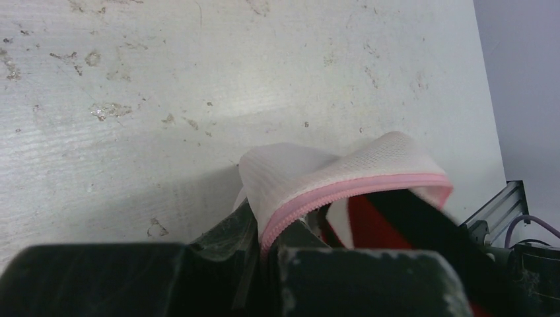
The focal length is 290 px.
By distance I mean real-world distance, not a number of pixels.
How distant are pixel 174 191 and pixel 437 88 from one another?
15.83 inches

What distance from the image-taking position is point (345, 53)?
0.305 meters

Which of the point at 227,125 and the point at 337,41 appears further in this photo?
the point at 337,41

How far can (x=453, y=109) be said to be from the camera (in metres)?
0.445

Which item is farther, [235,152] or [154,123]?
[235,152]

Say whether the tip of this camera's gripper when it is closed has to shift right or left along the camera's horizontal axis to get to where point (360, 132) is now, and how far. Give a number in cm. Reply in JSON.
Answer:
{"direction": "right", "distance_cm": 9.5}

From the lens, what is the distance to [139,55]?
0.186 m

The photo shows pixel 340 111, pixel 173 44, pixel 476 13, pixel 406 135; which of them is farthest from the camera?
pixel 476 13

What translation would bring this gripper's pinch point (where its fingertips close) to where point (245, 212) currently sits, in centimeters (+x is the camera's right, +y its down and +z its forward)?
(-0.7, 0.2, -4.4)

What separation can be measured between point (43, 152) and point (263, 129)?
0.475 feet

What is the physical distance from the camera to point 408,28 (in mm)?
387

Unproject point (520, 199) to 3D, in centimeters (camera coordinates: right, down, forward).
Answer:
(50.0, 7.8, 58.2)

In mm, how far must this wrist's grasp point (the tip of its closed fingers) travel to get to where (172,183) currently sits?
79

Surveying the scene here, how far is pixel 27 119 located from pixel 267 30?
0.602ft

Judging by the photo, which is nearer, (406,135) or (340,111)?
(340,111)

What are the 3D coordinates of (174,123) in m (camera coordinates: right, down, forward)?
(-0.071, -0.027, 0.196)

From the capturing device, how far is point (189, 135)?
0.201m

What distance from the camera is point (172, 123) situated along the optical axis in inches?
7.69

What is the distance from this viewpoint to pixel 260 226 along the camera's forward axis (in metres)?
0.094

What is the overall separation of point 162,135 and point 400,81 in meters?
0.302

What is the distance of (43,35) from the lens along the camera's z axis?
158 mm

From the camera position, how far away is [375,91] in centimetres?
33.1

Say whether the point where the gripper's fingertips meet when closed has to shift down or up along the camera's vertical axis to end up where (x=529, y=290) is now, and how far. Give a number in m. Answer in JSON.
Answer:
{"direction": "down", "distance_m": 0.127}

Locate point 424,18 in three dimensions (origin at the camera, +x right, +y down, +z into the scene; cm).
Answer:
(21.5, -21.1, 41.5)

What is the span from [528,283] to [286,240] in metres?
0.386

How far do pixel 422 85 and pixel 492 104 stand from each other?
296 mm

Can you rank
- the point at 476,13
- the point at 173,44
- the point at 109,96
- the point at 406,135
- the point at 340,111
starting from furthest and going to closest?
the point at 476,13 → the point at 406,135 → the point at 340,111 → the point at 173,44 → the point at 109,96
